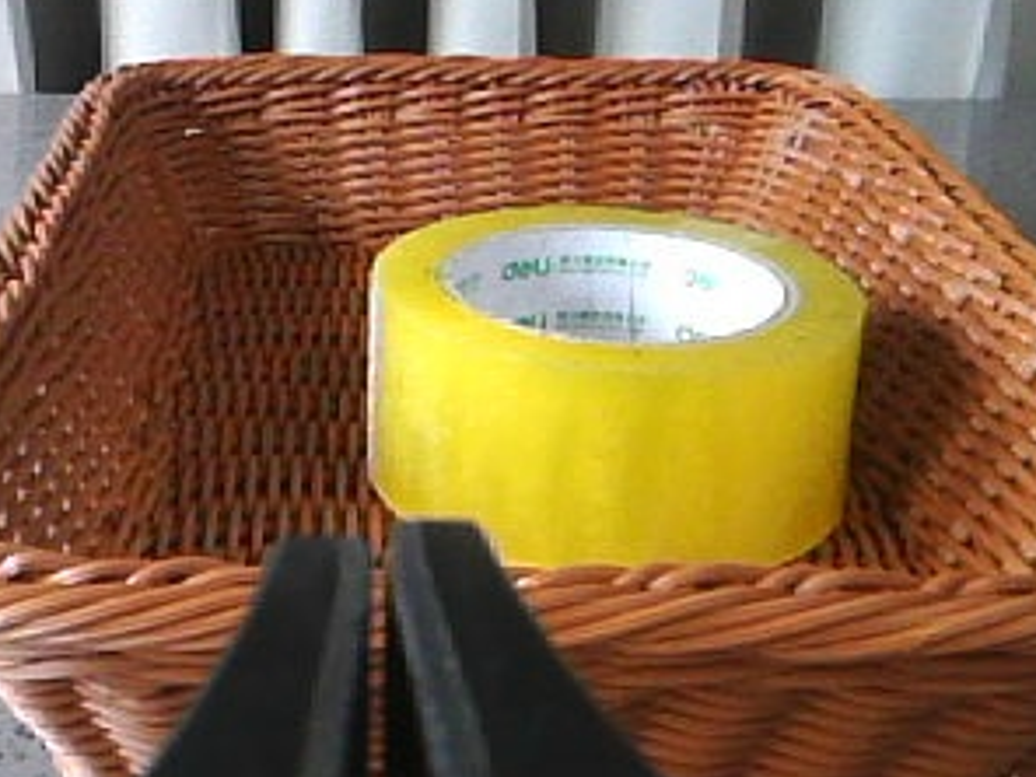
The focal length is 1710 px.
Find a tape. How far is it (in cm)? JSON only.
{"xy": [603, 383], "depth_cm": 34.0}
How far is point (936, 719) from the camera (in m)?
0.273
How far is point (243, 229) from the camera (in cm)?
56.1
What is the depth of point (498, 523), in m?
0.355
